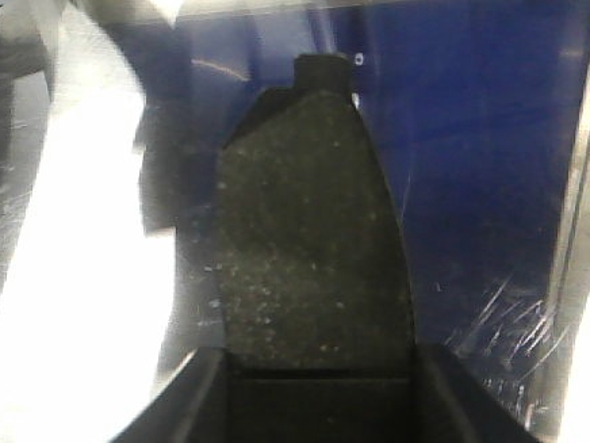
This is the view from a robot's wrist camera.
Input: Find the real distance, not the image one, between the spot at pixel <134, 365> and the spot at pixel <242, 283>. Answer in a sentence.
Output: distance from the spot at pixel <134, 365> to the spot at pixel <242, 283> is roughly 0.253 metres
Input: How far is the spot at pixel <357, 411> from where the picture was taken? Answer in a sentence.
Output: The camera sees the spot at pixel <357, 411> at a depth of 0.120 metres.
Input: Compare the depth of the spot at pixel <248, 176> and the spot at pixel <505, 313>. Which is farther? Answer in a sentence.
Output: In terms of distance to the camera, between the spot at pixel <248, 176> and the spot at pixel <505, 313> the larger belongs to the spot at pixel <505, 313>.
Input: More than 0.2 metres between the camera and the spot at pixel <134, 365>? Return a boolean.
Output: True
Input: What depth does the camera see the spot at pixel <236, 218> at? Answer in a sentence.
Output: By my estimate, the spot at pixel <236, 218> is 0.118 metres from the camera.
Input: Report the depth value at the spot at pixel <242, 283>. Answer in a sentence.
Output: The spot at pixel <242, 283> has a depth from the camera of 0.119 metres.
